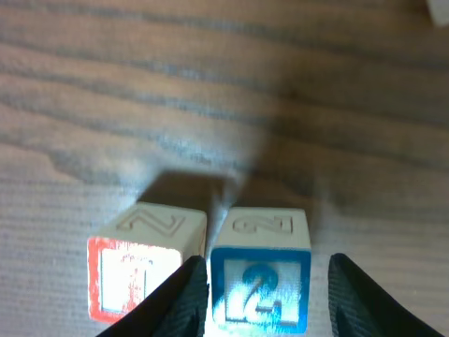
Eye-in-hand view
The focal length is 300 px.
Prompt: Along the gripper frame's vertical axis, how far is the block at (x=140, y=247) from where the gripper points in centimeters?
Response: Up 1.1 cm

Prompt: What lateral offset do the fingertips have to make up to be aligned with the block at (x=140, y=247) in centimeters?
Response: Left 3.7 cm

